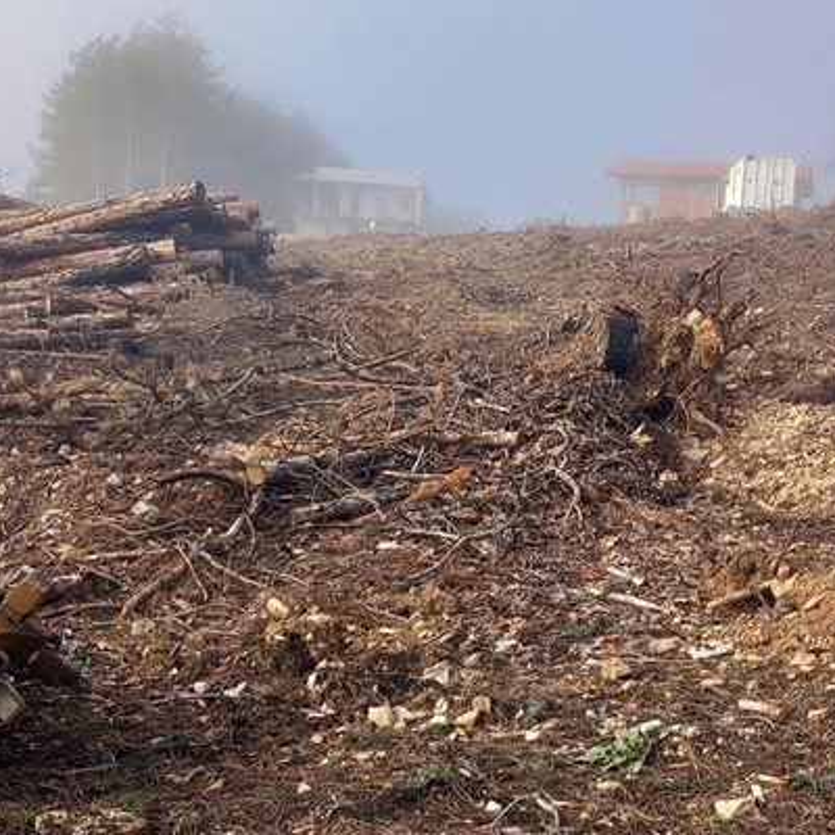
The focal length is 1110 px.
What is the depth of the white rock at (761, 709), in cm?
348.2
